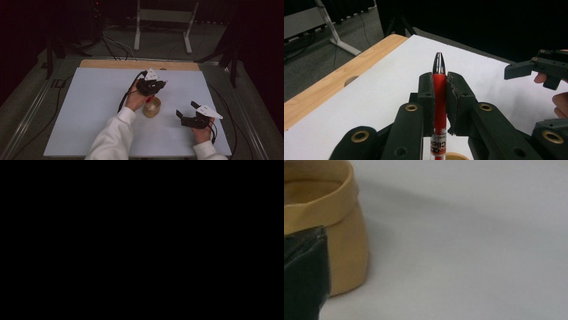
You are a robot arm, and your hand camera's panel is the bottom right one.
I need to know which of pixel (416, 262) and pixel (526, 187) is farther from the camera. pixel (526, 187)
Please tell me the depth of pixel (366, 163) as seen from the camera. 38.2 centimeters
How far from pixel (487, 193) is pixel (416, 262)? 12.0 centimeters
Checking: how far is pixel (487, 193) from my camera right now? 30.2 centimeters
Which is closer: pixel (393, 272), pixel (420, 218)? pixel (393, 272)
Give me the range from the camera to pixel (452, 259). 22.9 centimeters
